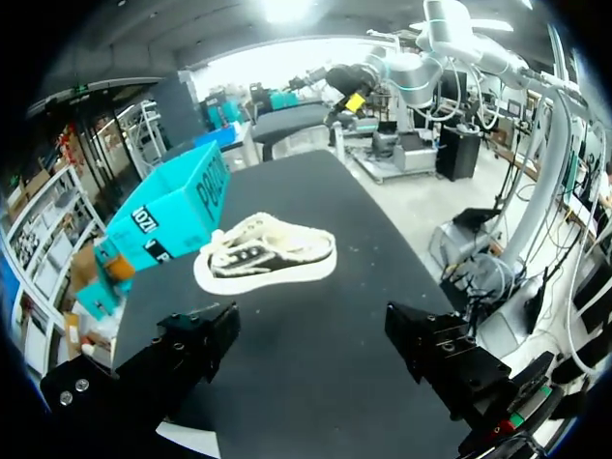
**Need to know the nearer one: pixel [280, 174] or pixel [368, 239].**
pixel [368, 239]

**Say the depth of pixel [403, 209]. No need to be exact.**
154 cm

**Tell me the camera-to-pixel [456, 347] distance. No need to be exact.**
5 cm

